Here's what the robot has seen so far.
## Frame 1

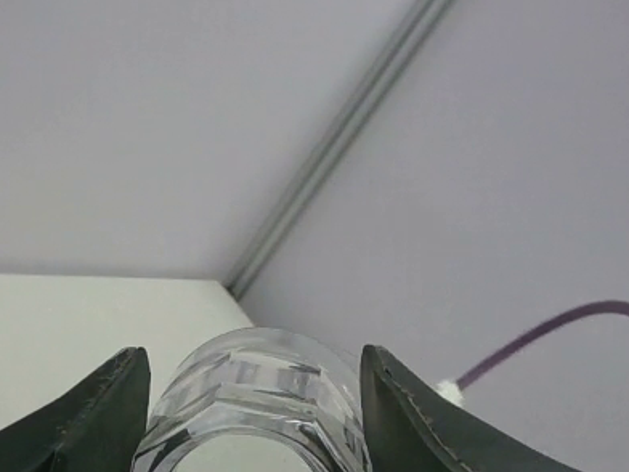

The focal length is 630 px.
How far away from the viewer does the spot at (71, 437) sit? 87 mm
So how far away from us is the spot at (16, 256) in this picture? 672 mm
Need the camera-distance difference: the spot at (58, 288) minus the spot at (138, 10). 125 mm
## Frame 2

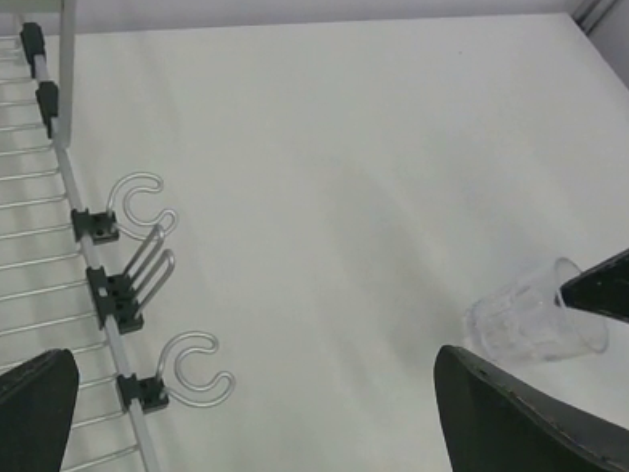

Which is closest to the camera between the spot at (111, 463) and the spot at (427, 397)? The spot at (111, 463)
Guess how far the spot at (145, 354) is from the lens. 441 mm
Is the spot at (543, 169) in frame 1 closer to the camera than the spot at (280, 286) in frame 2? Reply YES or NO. NO
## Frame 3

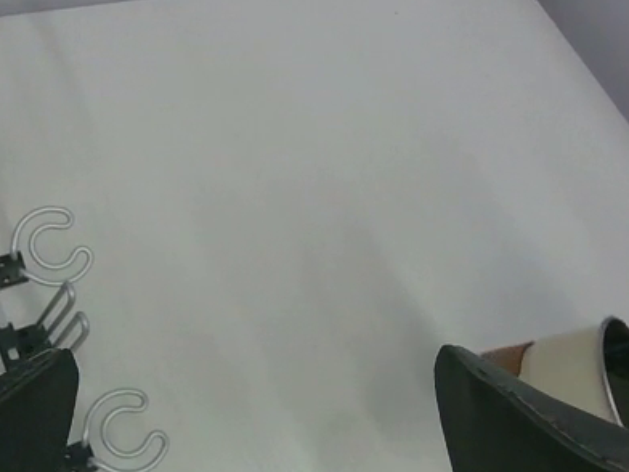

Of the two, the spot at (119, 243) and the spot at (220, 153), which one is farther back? The spot at (220, 153)
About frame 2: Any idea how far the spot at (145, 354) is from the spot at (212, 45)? 345 mm
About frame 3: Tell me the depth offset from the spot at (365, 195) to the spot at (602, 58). 278 mm
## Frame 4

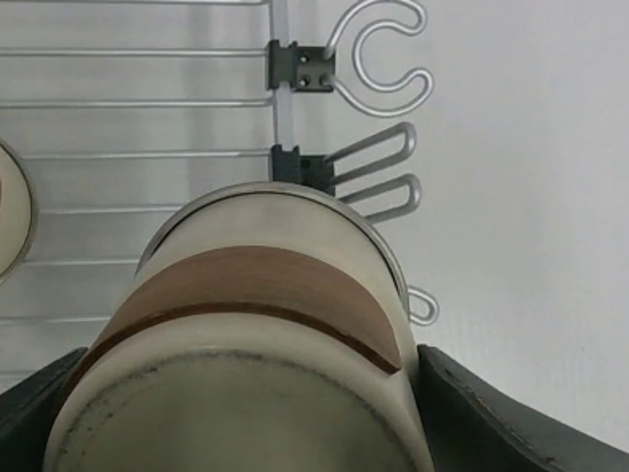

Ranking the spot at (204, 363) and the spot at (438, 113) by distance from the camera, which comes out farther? The spot at (438, 113)
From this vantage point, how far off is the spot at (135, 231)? 311 mm
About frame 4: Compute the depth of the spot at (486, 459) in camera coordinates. 98 mm
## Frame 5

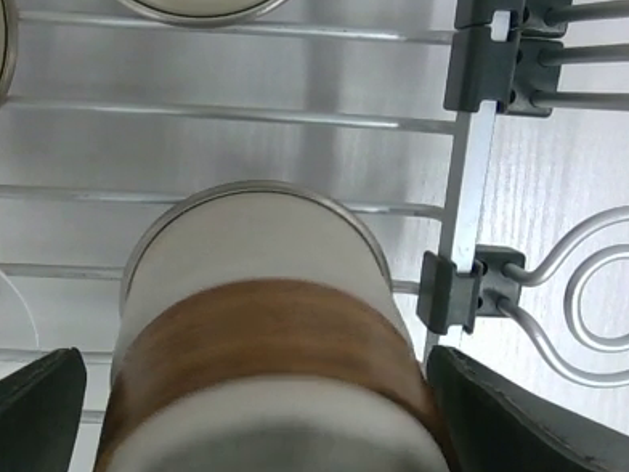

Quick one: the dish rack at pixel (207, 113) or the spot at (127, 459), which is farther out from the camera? The dish rack at pixel (207, 113)
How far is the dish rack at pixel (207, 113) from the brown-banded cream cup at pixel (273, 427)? 142 mm
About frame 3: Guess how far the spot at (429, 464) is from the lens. 476 mm
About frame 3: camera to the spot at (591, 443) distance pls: 90 mm
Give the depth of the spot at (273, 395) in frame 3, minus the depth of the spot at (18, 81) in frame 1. -89 mm
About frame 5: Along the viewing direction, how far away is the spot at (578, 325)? 170 mm
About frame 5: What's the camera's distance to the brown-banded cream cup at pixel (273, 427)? 93 mm
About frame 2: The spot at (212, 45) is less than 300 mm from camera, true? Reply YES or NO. NO
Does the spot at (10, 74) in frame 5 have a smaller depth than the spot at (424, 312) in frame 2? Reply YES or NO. YES
